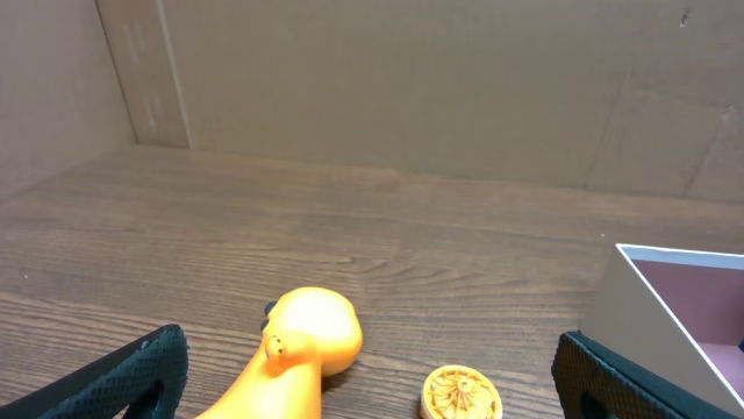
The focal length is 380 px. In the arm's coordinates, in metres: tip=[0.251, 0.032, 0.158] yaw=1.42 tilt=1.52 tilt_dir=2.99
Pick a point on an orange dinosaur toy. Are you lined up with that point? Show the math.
Orange dinosaur toy: at (305, 348)
Where the gripper would land if lowered vertically: below the image
Gap right in the image ≈ -0.034 m
Gap up in the image ≈ 0.087 m
Image right, in the arm's axes = (cos(yaw), sin(yaw)) = (cos(1.42), sin(1.42)) = (0.150, 0.989)
Image up, in the arm's axes = (-sin(yaw), cos(yaw)) = (-0.989, 0.150)
Move = gap right × image right + gap up × image up = -0.034 × (0.150, 0.989) + 0.087 × (-0.989, 0.150) = (-0.091, -0.021) m
New position = tip + move = (0.251, 0.032) + (-0.091, -0.021) = (0.160, 0.011) m
Distance to move = √((-0.091)² + (-0.021)²) = 0.093 m
Lined up (within 0.02 m)? 0.093 ≥ 0.02, so no
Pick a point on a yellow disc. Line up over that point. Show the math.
Yellow disc: at (462, 393)
Where the gripper would land if lowered vertically: below the image
Gap right in the image ≈ 0.066 m
Gap up in the image ≈ 0.090 m
Image right, in the arm's axes = (cos(yaw), sin(yaw)) = (cos(1.42), sin(1.42)) = (0.150, 0.989)
Image up, in the arm's axes = (-sin(yaw), cos(yaw)) = (-0.989, 0.150)
Move = gap right × image right + gap up × image up = 0.066 × (0.150, 0.989) + 0.090 × (-0.989, 0.150) = (-0.079, 0.079) m
New position = tip + move = (0.251, 0.032) + (-0.079, 0.079) = (0.172, 0.111) m
Distance to move = √((-0.079)² + 0.079²) = 0.112 m
Lined up already (within 0.02 m)? 0.112 ≥ 0.02, so no
